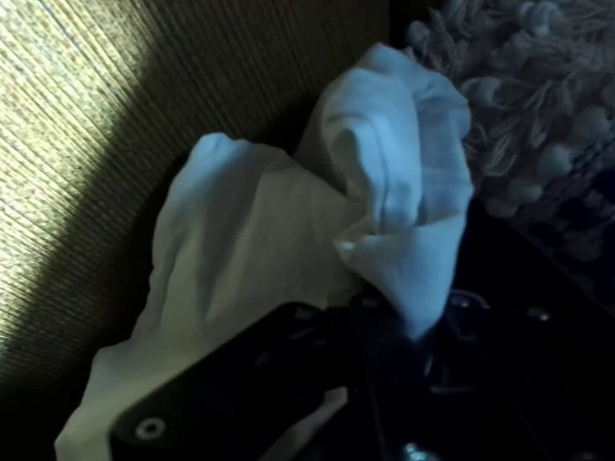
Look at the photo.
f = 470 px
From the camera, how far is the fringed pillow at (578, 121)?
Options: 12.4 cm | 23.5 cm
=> 23.5 cm
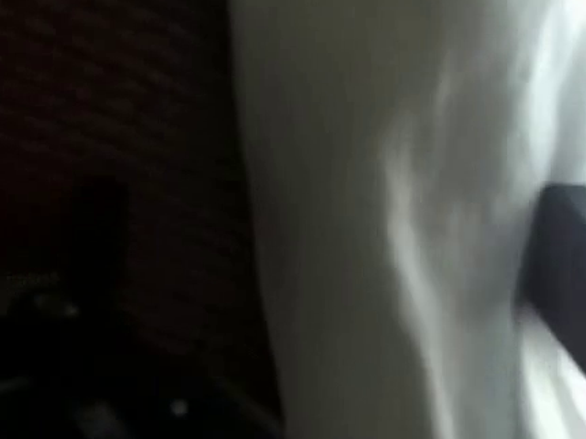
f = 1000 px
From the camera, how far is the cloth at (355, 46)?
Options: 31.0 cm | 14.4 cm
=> 14.4 cm
